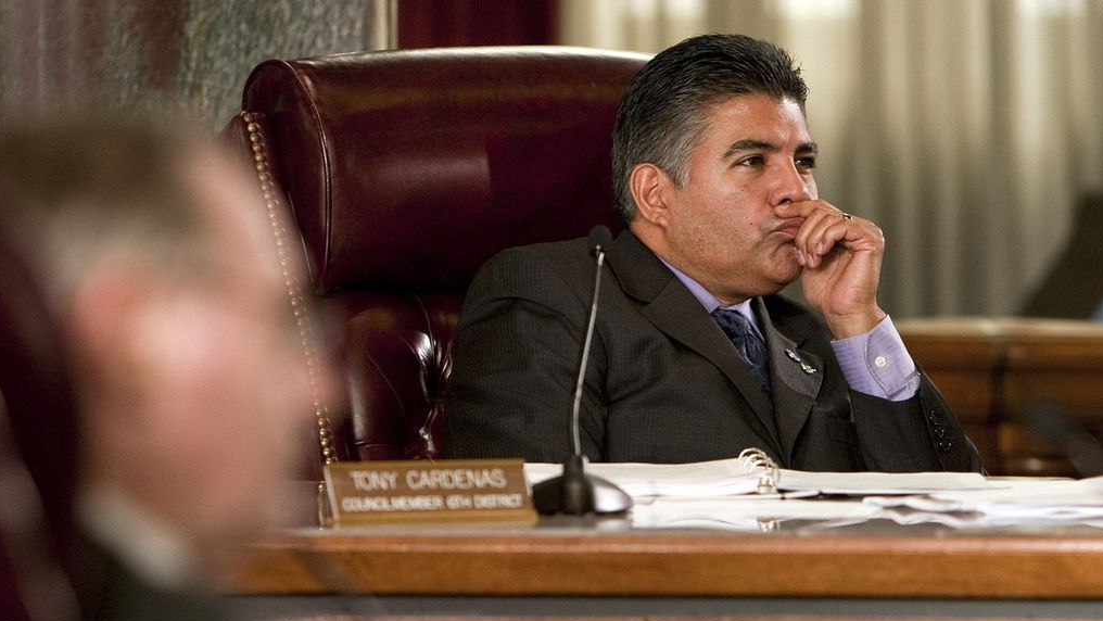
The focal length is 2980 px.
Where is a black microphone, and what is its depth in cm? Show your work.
Pixel: (573, 468)
Opposite edges: (577, 511), (601, 225)
Apparent size = √((601 − 577)² + (511 − 225)²) = 287 px
Actual size ≈ 22.1 cm
Distance = focal length × actual size ÷ apparent size = 2980 × 22.1 ÷ 287 = 229.5 cm
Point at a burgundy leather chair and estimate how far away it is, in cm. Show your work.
Pixel: (423, 202)
Opposite edges: (320, 458), (505, 48)
Apparent size = √((505 − 320)² + (458 − 48)²) = 450 px
Actual size ≈ 44.0 cm
Distance = focal length × actual size ÷ apparent size = 2980 × 44.0 ÷ 450 = 291.4 cm
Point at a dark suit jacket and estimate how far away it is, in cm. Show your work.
Pixel: (662, 375)
Opposite edges: (457, 333), (972, 447)
Apparent size = √((972 − 457)² + (447 − 333)²) = 527 px
Actual size ≈ 51.5 cm
Distance = focal length × actual size ÷ apparent size = 2980 × 51.5 ÷ 527 = 291.2 cm
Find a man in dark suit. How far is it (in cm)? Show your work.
Pixel: (702, 300)
Opposite edges: (461, 327), (876, 281)
Apparent size = √((876 − 461)² + (327 − 281)²) = 418 px
Actual size ≈ 42.1 cm
Distance = focal length × actual size ÷ apparent size = 2980 × 42.1 ÷ 418 = 300.1 cm
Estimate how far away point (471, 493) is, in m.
2.271
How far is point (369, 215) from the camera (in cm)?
286.8
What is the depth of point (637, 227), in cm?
309.6
